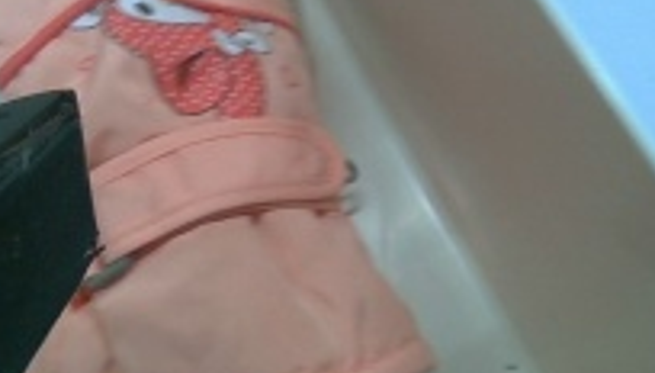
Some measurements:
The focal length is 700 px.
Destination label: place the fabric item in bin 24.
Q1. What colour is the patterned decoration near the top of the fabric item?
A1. Red with small pale marks

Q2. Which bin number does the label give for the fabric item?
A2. The label says it should go in bin 24.

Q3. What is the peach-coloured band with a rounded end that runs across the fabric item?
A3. A fabric strap or tab

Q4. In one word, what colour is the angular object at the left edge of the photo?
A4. Black

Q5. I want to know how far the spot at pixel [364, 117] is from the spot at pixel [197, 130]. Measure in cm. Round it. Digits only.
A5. 10

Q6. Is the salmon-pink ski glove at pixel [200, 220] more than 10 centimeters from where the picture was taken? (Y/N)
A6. Y

